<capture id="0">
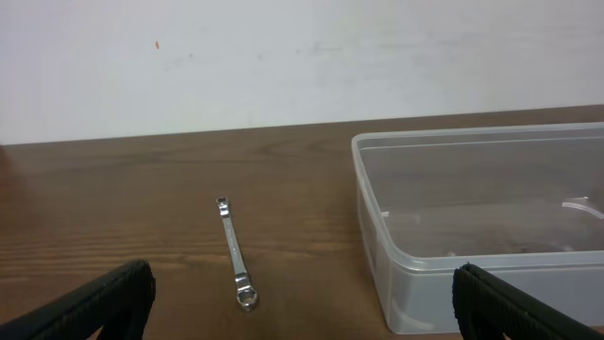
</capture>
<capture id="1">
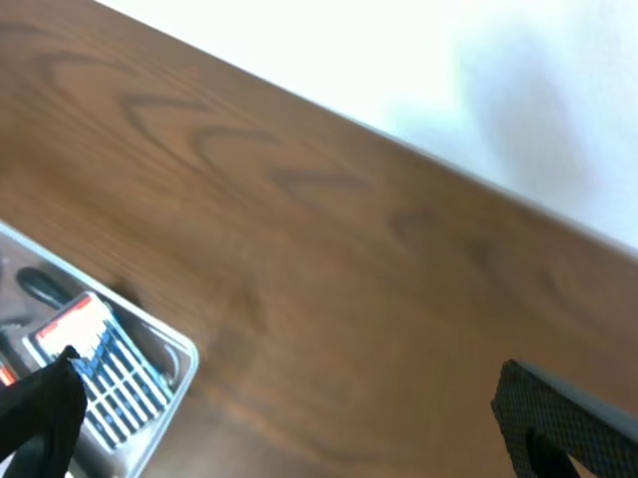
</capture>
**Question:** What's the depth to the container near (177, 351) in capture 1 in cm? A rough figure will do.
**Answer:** around 41 cm

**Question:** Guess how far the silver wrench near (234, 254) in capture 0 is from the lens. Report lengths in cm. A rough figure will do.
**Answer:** around 32 cm

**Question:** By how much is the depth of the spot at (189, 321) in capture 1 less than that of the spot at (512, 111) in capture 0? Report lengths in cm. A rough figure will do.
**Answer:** 20 cm

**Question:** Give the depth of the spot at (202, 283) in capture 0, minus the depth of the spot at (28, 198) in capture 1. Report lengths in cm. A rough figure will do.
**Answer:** -14 cm

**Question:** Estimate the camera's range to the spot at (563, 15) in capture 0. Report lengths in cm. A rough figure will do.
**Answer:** around 53 cm

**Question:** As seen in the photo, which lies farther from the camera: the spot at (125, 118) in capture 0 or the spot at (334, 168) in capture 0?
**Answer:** the spot at (125, 118) in capture 0

